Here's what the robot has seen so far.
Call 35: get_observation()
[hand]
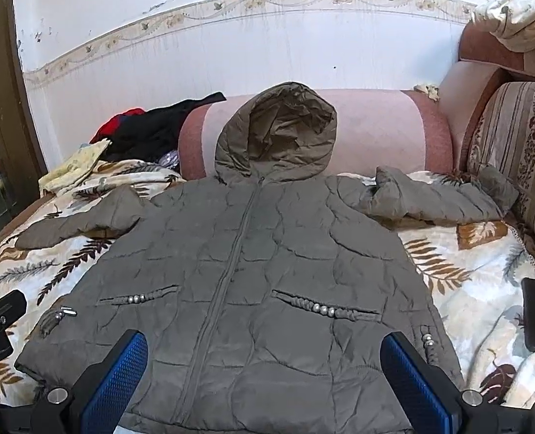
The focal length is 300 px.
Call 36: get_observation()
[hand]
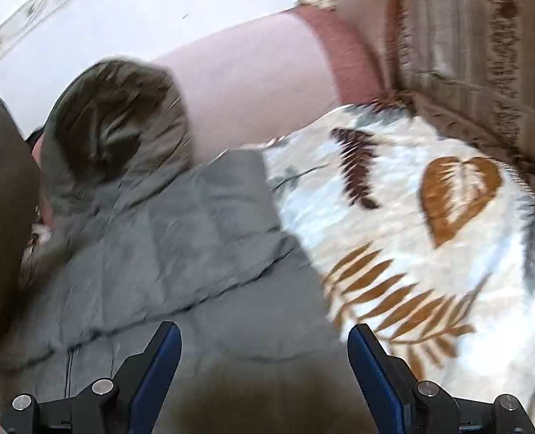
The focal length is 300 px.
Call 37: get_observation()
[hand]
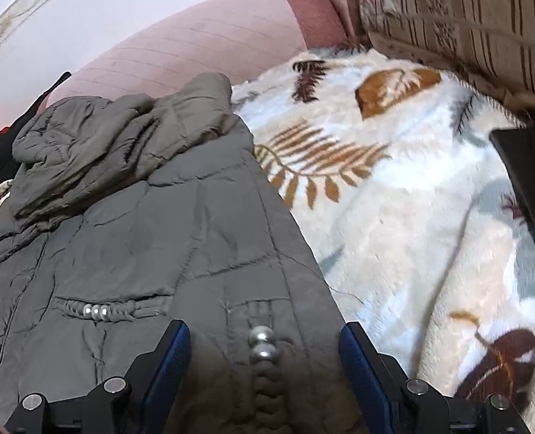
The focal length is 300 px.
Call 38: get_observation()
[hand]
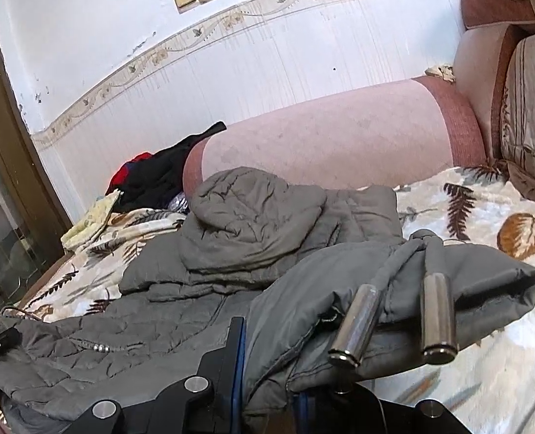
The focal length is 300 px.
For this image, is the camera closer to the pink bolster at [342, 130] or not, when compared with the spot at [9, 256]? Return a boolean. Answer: True
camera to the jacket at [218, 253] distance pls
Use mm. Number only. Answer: 411
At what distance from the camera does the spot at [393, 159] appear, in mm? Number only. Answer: 628
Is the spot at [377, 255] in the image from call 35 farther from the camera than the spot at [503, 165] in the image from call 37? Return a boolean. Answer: True
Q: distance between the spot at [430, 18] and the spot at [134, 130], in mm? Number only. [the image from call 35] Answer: 1131
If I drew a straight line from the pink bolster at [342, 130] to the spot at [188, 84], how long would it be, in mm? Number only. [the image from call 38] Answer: 603
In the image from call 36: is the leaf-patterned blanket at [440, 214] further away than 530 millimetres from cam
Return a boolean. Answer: False
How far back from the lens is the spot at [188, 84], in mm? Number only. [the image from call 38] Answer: 967
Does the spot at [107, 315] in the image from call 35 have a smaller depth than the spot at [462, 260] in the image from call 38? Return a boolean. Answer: False
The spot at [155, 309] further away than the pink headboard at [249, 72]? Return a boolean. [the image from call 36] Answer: False
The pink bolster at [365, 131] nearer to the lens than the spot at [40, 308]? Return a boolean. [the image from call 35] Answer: False
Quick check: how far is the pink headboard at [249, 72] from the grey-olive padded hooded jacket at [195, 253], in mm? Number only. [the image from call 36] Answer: 369
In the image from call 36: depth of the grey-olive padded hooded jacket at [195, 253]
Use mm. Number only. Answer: 277
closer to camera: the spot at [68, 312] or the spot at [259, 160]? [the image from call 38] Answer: spot at [68, 312]
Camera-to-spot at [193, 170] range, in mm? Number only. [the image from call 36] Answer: 478
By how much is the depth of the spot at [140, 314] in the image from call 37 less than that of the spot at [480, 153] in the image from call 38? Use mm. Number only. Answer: 418
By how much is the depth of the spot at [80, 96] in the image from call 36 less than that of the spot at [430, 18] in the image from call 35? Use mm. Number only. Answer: 411
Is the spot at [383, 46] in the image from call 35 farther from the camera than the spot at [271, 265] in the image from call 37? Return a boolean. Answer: True
